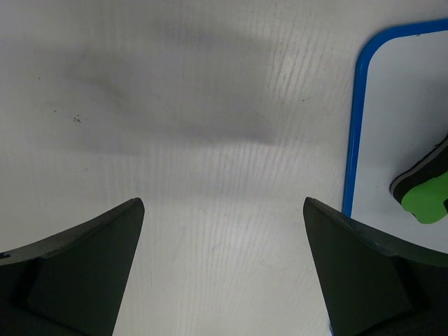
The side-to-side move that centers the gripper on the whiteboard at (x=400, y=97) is 11.0 cm to the right.
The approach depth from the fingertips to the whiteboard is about 6.1 cm.
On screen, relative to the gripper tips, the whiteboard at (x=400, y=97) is higher.
